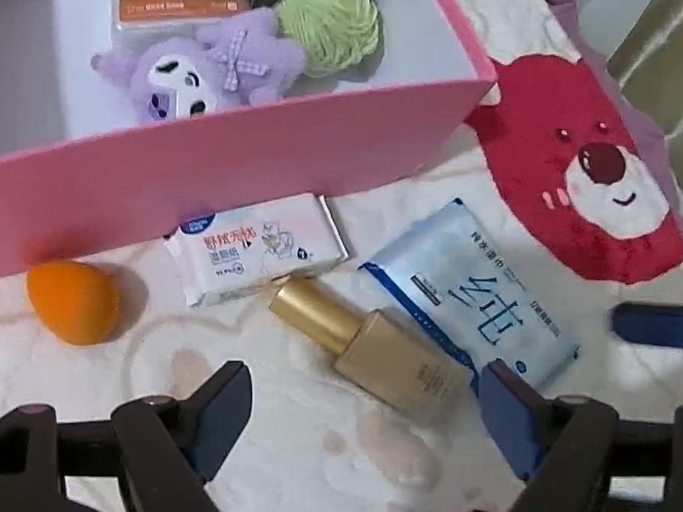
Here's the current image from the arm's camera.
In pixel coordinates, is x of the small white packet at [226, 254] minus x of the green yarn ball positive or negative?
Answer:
Negative
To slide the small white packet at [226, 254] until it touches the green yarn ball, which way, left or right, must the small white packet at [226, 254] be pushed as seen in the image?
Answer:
Right
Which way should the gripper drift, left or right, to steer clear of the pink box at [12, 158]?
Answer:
Right
